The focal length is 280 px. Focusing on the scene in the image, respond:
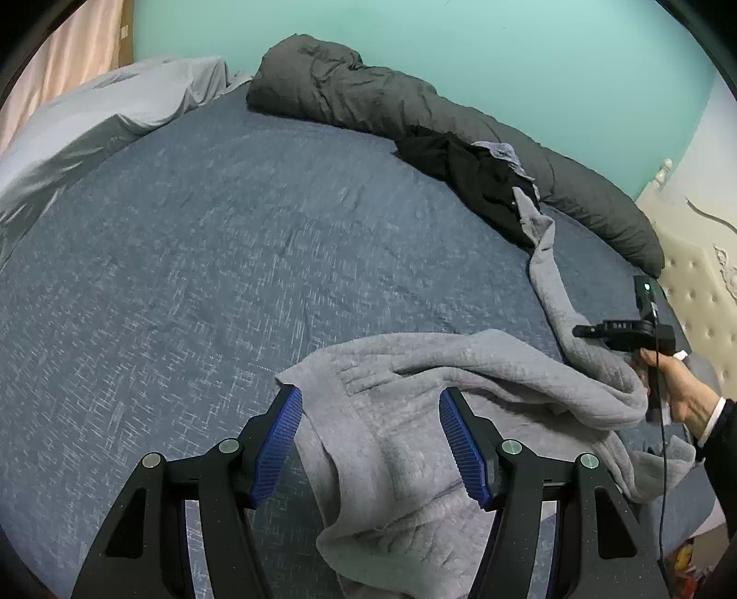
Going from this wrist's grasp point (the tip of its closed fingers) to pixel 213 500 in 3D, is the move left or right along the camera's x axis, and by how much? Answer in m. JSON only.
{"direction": "left", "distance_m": 0.039}

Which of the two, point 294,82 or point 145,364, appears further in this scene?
point 294,82

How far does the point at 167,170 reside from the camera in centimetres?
37.1

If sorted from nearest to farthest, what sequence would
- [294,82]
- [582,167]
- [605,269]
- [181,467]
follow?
[181,467] < [294,82] < [605,269] < [582,167]

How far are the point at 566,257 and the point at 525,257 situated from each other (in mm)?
221

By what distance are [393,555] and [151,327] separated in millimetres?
292

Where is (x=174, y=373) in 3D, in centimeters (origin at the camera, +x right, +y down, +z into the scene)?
(-17.3, 5.4, 20.4)

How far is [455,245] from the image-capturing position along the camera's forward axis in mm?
443

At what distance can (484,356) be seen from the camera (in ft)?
0.80

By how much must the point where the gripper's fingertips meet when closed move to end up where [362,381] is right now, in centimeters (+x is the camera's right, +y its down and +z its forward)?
(-0.6, 2.4, 10.5)

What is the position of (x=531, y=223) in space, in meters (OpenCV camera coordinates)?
(0.338, -0.187, 0.504)

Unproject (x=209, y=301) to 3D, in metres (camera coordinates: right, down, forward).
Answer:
(-0.164, -0.012, 0.257)

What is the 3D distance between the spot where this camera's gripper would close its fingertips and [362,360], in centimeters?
11.8

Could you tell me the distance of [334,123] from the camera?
0.62 metres

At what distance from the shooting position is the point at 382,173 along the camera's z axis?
1.751 ft

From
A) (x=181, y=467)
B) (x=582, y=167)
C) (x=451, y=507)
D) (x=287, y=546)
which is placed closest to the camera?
(x=181, y=467)

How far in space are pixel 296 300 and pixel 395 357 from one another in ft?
0.40

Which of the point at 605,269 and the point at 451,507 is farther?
the point at 605,269

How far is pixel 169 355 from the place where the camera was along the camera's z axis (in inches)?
8.30

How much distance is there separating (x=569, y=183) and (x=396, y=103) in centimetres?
63.0

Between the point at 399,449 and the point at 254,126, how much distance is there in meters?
0.74

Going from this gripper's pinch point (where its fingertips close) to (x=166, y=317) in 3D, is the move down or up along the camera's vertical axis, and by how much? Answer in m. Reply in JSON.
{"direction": "up", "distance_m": 0.030}

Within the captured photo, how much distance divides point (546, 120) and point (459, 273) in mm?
1039

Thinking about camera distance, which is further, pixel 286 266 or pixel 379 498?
pixel 286 266

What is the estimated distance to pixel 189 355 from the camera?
21.8 cm

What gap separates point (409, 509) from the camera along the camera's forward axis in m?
0.17

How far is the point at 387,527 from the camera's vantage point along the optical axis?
16.5cm
